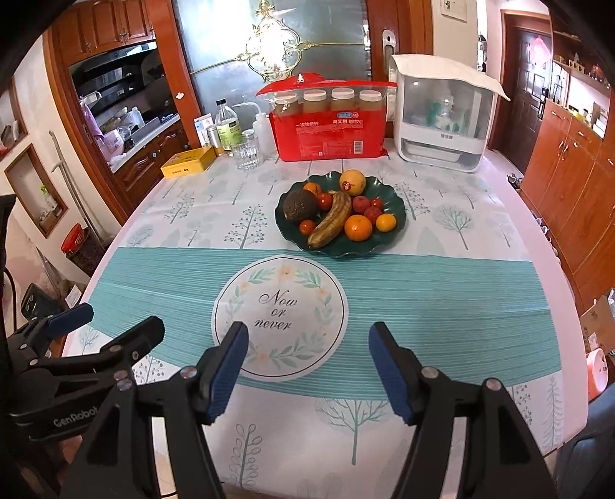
From the sticker @ 346,186 to the banana @ 332,225 it is 12 centimetres.
The straight-line distance between the avocado @ 300,205 and the dark green plate @ 396,200 is 19 centimetres.
Out of the banana @ 332,225 and the spot at pixel 199,75, closest to the camera is the banana @ 332,225.
